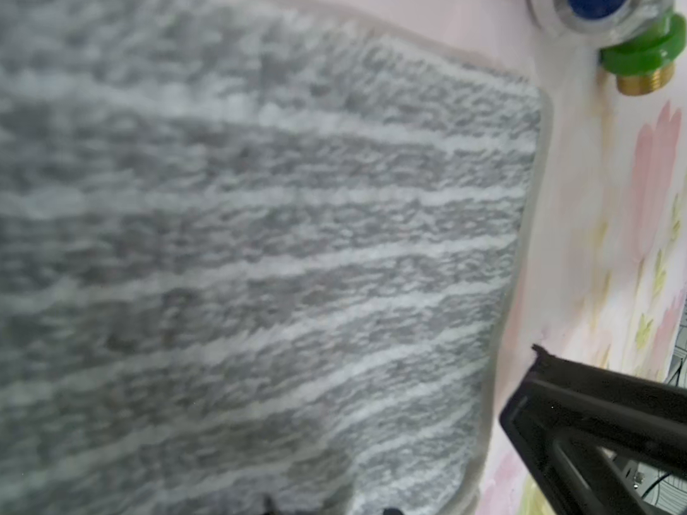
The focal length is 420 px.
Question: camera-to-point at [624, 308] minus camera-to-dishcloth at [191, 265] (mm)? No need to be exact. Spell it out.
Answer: Two hundred thirty-four millimetres.

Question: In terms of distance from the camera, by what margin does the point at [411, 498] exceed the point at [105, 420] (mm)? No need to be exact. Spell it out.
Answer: Sixty-seven millimetres.

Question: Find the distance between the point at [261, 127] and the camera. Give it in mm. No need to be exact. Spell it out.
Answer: Seventy millimetres.

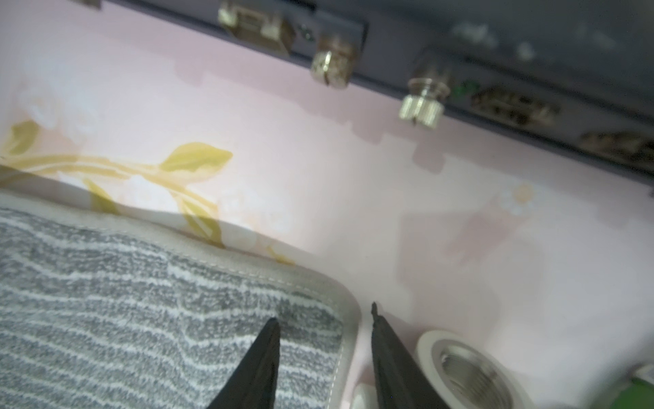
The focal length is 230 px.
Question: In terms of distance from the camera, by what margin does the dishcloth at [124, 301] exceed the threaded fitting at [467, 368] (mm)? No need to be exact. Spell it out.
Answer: Twenty millimetres.

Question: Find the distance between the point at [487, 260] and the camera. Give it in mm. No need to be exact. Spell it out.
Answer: Ninety-two millimetres.

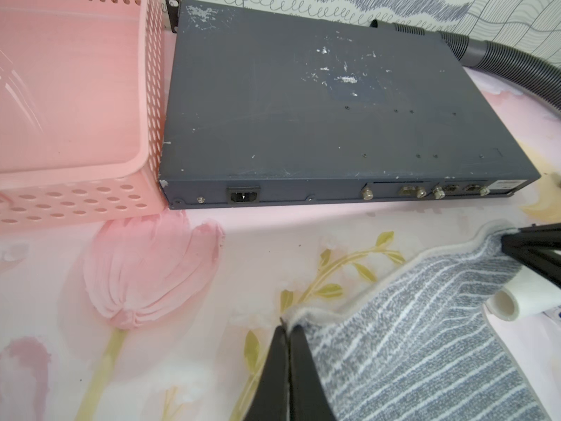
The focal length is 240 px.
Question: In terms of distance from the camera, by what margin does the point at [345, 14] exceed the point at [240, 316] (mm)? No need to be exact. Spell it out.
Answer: One hundred ninety-nine millimetres.

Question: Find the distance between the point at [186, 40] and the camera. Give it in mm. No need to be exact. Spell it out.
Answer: Two hundred eighty-seven millimetres.

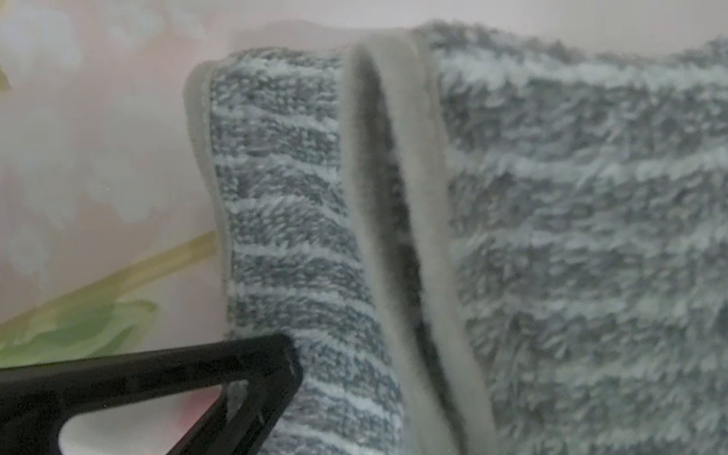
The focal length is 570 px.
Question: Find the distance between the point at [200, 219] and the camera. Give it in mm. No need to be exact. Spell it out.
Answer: One hundred ninety-nine millimetres.

